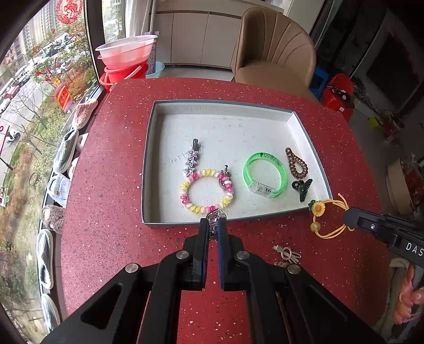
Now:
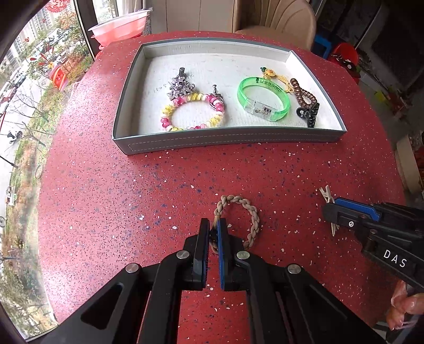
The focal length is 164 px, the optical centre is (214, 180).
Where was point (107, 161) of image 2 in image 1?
[132, 230]
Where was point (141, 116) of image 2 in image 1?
[160, 191]
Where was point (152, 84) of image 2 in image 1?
[167, 153]
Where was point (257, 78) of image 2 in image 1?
[261, 153]
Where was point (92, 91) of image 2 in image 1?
[106, 145]
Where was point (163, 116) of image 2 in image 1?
[182, 193]
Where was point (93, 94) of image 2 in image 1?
[107, 149]
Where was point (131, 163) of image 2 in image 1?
[155, 235]
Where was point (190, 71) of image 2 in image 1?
[202, 140]
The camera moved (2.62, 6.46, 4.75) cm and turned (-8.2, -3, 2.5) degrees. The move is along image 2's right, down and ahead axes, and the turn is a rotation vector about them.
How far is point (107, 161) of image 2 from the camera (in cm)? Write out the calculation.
In image 1: (132, 230)
Lens distortion: too large to triangulate
Depth ~ 15.9 cm
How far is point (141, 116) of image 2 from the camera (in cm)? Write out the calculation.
In image 1: (160, 191)
Lens distortion: too large to triangulate
Depth ~ 17.7 cm
